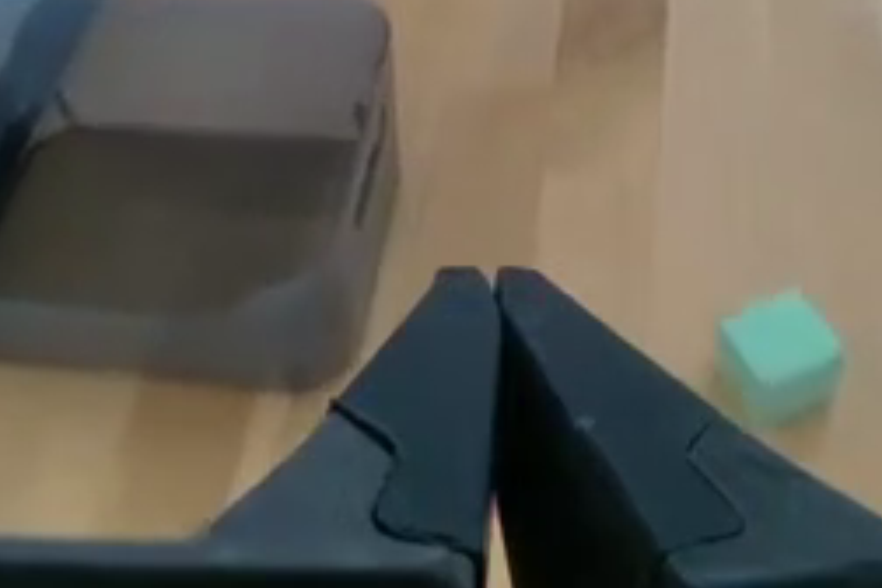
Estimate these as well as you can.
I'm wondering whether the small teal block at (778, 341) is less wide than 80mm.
yes

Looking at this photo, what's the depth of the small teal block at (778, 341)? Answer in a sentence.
From where the picture was taken, the small teal block at (778, 341) is about 381mm away.

